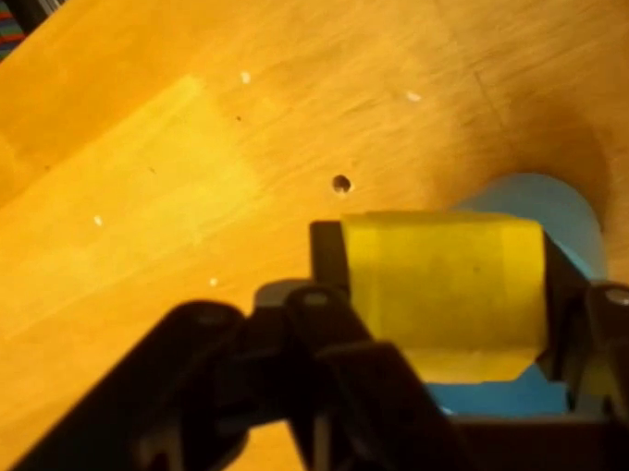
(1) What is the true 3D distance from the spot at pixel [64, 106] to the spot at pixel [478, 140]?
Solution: That's roughly 9.5 in.
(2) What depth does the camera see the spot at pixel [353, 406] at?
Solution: Somewhere near 3.5 in.
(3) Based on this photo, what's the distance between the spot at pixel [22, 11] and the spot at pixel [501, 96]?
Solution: I'd say 47.9 in.
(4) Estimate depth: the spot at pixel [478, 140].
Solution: About 11.5 in from the camera.
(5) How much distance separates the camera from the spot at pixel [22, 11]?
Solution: About 49.6 in from the camera.
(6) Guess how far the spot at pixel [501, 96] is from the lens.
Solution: I'd say 11.1 in.
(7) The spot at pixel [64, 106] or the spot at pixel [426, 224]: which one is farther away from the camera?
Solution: The spot at pixel [64, 106], by depth.
